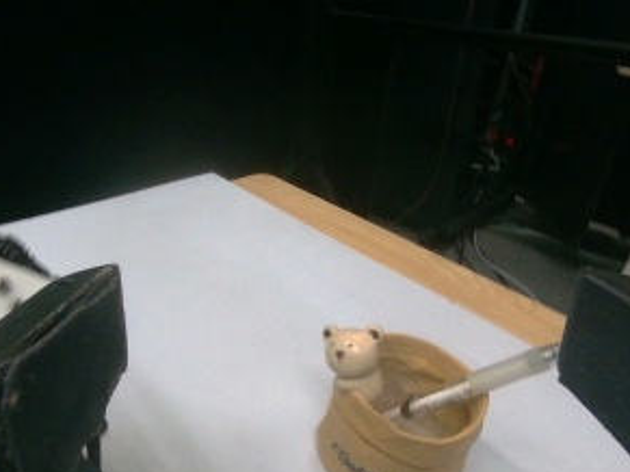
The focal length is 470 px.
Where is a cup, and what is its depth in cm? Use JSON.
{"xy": [399, 444], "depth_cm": 22.1}
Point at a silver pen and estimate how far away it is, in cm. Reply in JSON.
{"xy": [486, 382], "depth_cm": 23.0}
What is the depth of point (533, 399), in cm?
34.0
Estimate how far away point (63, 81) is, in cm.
98.7
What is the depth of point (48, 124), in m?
0.99
